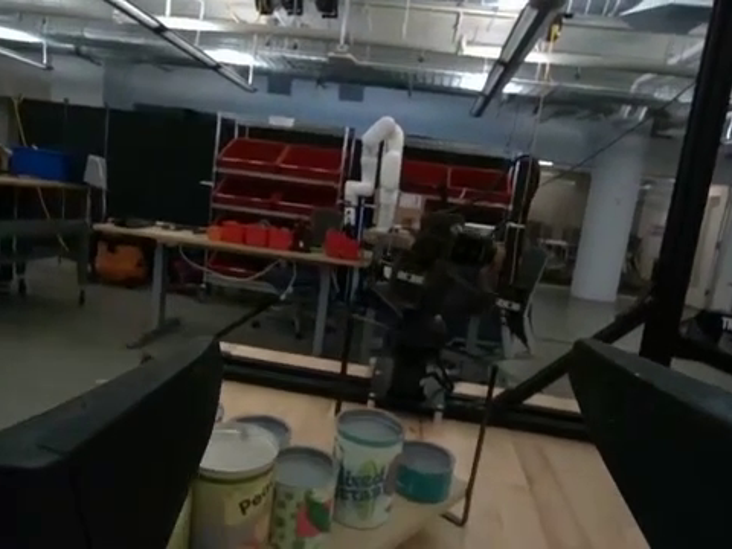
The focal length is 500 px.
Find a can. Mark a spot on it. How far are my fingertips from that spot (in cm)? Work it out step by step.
Where the fingertips would meet: at (407, 365), depth ≈ 11.0 cm
Can: at (369, 427), depth ≈ 45.8 cm
Ahead = object depth - fingertip depth = 45.8 - 11.0 = 34.8 cm
Right of the fingertips ≈ -0.3 cm
Down from the fingertips ≈ 11.8 cm
Straight-line distance = sqrt(ahead^2 + right^2 + down^2) = sqrt(34.8^2 + (-0.3)^2 + 11.8^2) = 36.7 cm
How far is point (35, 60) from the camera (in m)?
5.044
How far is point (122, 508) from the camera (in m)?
0.068
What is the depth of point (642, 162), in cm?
503.6
